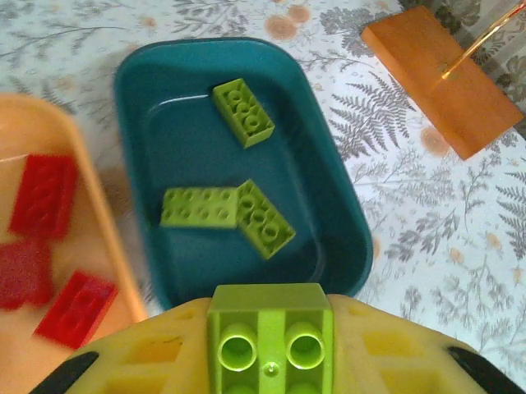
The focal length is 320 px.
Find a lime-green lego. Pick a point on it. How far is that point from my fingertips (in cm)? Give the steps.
Where the fingertips would meet: at (271, 314), depth ≈ 9.4 cm
Lime-green lego: at (240, 108), depth ≈ 31.8 cm
Forward = object depth - fingertip depth = 31.8 - 9.4 = 22.4 cm
Right of the fingertips ≈ -2.7 cm
Down from the fingertips ≈ -12.2 cm
Straight-line distance = √(forward² + right² + down²) = √(22.4² + (-2.7)² + (-12.2)²) = 25.6 cm
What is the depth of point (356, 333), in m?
0.069
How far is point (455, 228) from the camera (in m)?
0.352
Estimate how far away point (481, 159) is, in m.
0.399
